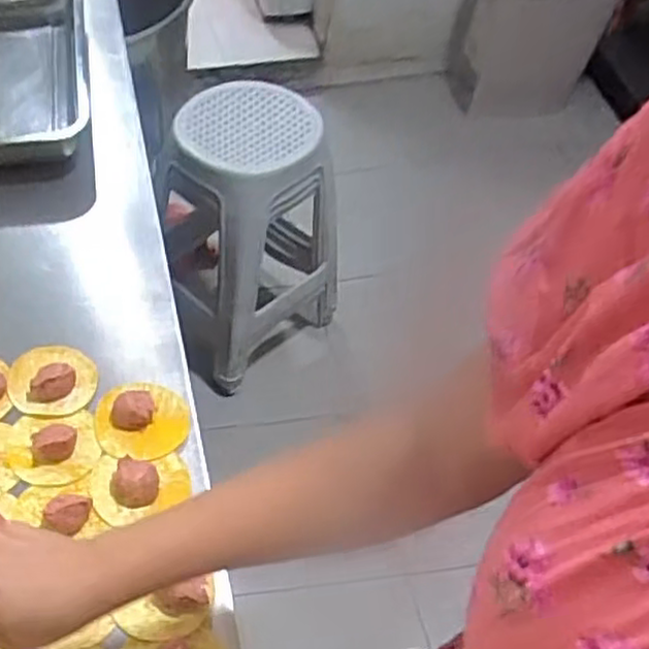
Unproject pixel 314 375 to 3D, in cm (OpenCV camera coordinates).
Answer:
(-3.8, 12.4, 172.5)

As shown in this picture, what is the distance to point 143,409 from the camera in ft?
2.016

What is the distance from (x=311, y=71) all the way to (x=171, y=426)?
1.894 metres

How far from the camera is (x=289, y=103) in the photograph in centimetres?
143.8

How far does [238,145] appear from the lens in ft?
4.577

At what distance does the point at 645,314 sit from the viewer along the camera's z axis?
0.247m

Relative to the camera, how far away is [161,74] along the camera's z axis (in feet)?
5.088

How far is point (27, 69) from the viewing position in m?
0.982

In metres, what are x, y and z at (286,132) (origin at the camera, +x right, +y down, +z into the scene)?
(-0.088, -0.324, 1.411)

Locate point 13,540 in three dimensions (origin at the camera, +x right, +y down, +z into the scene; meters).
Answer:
(-0.186, 0.128, 0.398)

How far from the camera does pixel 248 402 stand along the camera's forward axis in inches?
64.23

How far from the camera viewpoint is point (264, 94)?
1.463 meters

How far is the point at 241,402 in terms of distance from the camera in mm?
1627

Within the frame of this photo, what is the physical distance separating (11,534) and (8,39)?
0.821m

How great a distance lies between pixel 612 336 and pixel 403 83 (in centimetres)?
219.1
